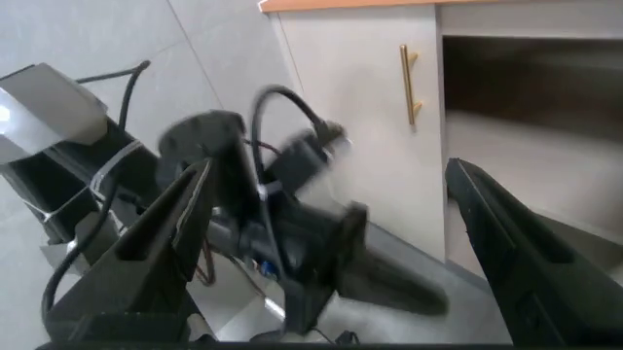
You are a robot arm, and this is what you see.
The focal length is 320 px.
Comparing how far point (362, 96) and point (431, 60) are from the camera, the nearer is point (431, 60).
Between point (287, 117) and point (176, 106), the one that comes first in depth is point (176, 106).
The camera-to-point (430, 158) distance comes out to 642 millimeters.
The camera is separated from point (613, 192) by 529 millimeters.
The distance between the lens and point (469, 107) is 800 millimeters.
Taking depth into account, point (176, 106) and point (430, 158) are 553 millimeters apart.
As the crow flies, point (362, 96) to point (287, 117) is 271 millimeters.
